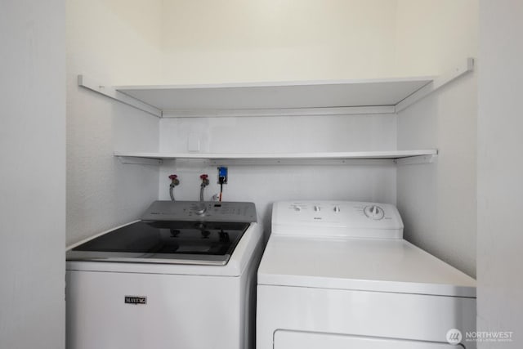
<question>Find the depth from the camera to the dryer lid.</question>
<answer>It's 867 mm away.</answer>
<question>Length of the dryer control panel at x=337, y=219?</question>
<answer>Estimated 591 mm.</answer>
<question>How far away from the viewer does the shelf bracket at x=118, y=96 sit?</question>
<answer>About 1179 mm.</answer>
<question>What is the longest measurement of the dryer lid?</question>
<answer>Best guess, 685 mm.</answer>
